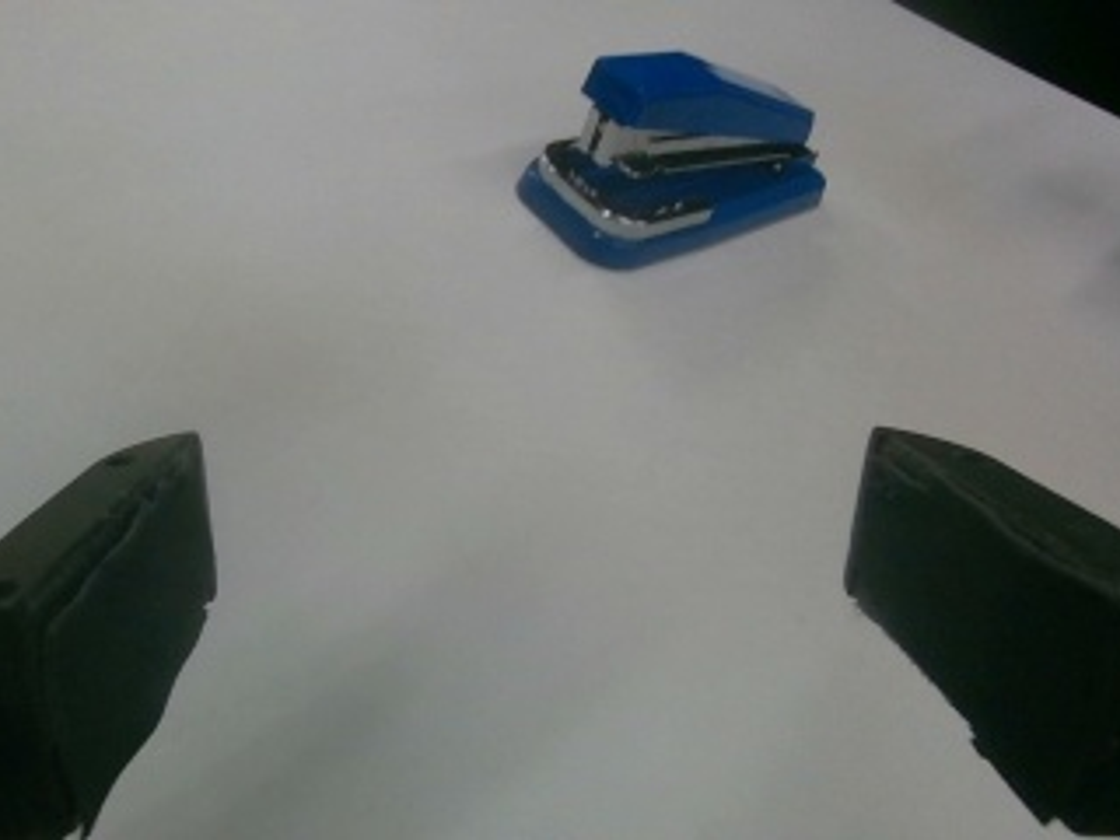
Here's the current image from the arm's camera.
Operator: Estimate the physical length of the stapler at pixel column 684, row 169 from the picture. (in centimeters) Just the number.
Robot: 11.2
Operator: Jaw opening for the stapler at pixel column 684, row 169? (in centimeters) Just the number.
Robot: 6.6
